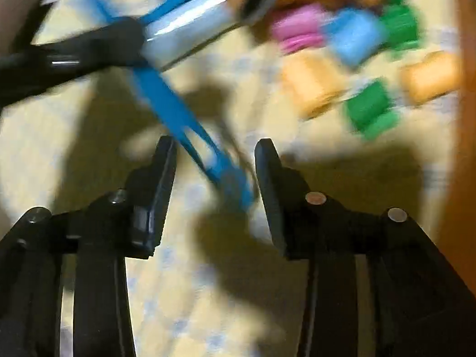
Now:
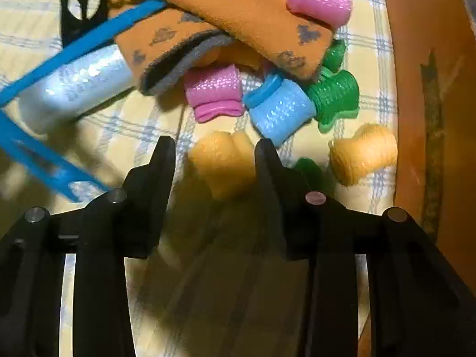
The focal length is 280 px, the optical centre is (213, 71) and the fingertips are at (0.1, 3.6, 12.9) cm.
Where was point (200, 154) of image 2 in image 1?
[285, 77]
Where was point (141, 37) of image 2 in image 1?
out of view
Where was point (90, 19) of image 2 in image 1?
out of view
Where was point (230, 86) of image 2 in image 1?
[309, 21]
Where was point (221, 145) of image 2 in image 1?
[304, 71]
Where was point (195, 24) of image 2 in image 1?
out of view
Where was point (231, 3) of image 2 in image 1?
out of view
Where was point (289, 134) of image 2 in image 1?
[363, 59]
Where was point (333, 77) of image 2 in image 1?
[398, 11]
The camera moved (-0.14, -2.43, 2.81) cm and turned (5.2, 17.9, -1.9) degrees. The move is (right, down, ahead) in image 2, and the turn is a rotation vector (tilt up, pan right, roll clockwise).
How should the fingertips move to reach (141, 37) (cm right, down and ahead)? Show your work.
Same point in image 1: out of view, so can't triangulate
Depth ≈ 14.5 cm
Right of the camera ≈ -3.9 cm
Down from the camera ≈ -1.8 cm
From the fingertips = (right, down, depth) - fingertips = (-3.9, -1.8, 14.5) - (0.1, 3.6, 12.9) = (-4.0, -5.4, 1.6) cm
Would closing now pinch that exact spot? no
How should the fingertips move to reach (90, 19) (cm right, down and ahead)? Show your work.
Same point in image 1: out of view, so can't triangulate
Depth ≈ 17.6 cm
Right of the camera ≈ -8.4 cm
Down from the camera ≈ -3.5 cm
From the fingertips = (right, down, depth) - fingertips = (-8.4, -3.5, 17.6) - (0.1, 3.6, 12.9) = (-8.5, -7.1, 4.7) cm
Would closing now pinch that exact spot? no
